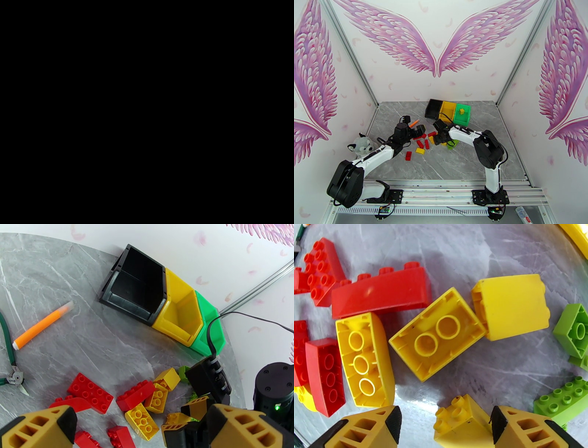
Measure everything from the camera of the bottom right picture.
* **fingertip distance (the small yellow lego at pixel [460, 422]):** 0.4 in
